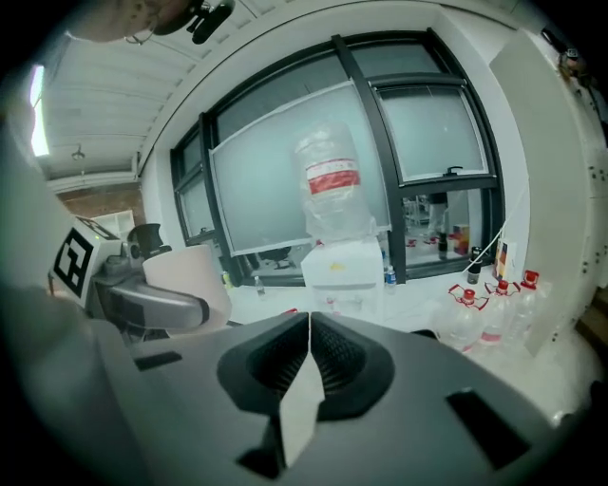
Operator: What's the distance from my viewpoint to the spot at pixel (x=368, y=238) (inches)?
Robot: Its depth is about 21.1 inches.
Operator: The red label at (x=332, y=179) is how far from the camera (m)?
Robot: Around 0.455 metres.
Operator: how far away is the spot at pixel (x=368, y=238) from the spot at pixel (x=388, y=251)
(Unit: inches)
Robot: ~26.0 inches
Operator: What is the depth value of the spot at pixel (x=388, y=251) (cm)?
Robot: It's roughly 105.4 centimetres from the lens.
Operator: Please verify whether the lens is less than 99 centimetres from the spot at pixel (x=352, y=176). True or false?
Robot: true
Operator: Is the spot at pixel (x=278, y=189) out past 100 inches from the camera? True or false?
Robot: false
